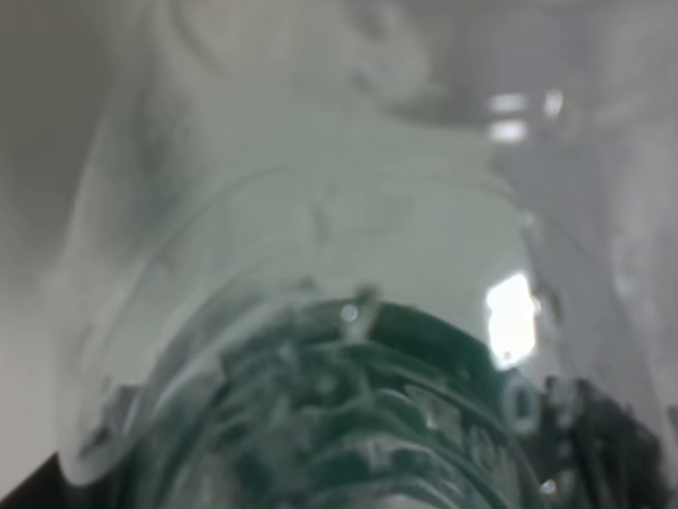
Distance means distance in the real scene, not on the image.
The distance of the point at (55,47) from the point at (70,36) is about 0.5 cm.
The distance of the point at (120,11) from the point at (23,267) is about 6.9 cm.
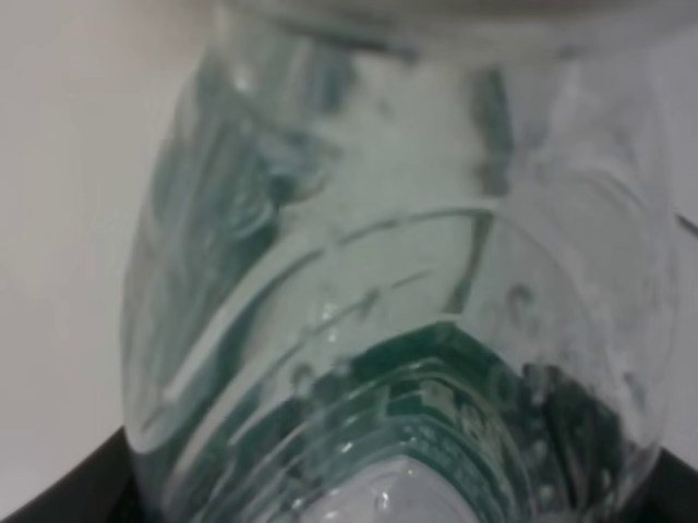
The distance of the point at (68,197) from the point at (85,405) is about 10.6 cm.
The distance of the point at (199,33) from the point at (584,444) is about 14.4 cm.
